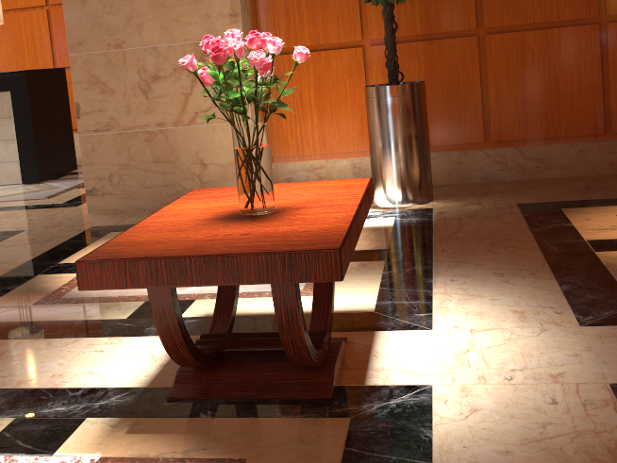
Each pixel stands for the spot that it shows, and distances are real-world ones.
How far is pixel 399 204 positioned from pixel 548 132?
4.28 ft

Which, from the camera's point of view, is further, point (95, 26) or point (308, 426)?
point (95, 26)

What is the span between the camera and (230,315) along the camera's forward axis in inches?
119

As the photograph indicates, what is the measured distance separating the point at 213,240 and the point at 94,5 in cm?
409

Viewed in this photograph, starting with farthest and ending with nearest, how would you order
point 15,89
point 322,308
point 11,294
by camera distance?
point 15,89 → point 11,294 → point 322,308

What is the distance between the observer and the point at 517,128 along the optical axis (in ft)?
19.5

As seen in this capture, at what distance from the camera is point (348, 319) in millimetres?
3293

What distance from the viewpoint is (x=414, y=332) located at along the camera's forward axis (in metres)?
3.09

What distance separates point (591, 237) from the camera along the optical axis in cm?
426

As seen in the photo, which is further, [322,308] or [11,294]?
[11,294]

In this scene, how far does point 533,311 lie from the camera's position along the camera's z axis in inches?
127

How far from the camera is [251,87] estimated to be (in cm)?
256

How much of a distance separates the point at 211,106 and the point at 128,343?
9.85 feet

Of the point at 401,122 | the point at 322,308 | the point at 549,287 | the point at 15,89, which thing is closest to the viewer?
the point at 322,308

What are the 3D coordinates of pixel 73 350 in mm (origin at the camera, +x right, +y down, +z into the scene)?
(-896, 452, 3179)

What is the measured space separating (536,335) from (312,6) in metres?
3.66

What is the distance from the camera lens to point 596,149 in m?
5.94

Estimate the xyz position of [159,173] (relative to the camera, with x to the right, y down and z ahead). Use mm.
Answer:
(-1090, -427, 6064)

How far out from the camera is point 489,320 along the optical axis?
124 inches

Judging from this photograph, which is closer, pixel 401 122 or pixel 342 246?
pixel 342 246

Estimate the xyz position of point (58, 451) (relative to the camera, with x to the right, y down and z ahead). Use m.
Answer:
(-0.70, 0.61, 2.35)

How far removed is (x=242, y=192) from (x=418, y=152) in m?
2.89

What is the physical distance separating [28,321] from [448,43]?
11.8ft
